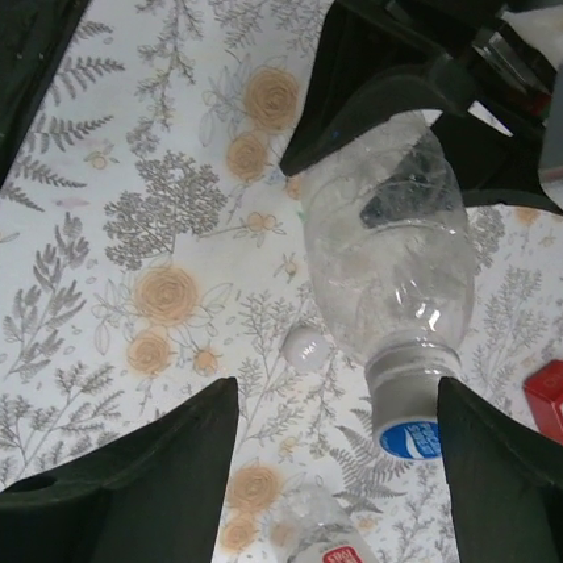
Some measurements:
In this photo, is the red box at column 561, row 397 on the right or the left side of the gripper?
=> right
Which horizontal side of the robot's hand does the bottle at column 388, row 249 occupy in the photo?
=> right
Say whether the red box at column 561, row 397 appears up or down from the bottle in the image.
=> down
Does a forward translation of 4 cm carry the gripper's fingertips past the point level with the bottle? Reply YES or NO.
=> NO
